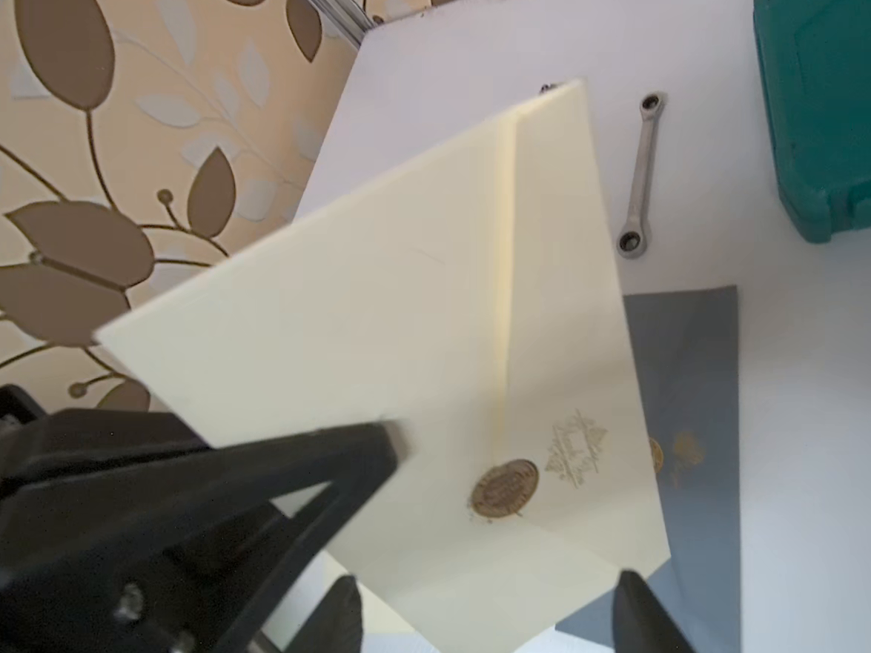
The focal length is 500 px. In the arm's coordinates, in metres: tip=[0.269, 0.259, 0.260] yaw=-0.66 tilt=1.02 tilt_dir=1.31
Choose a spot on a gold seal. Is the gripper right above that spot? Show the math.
Gold seal: at (502, 491)
Spot straight below the gripper: (717, 585)
Error right in the picture: about -0.036 m
Error up in the picture: about 0.030 m
Picture right, in the arm's axes = (cos(yaw), sin(yaw)) = (cos(-0.66), sin(-0.66)) = (0.790, -0.613)
Picture up, in the arm's axes = (-sin(yaw), cos(yaw)) = (0.613, 0.790)
Move = error right * picture right + error up * picture up = -0.036 * (0.790, -0.613) + 0.030 * (0.613, 0.790) = (-0.010, 0.046) m
Goal = tip + move = (0.269, 0.259) + (-0.010, 0.046) = (0.259, 0.305) m
Distance to move = sqrt((-0.010)^2 + 0.046^2) = 0.047 m
Lined up (within 0.02 m)? 0.047 >= 0.02, so no
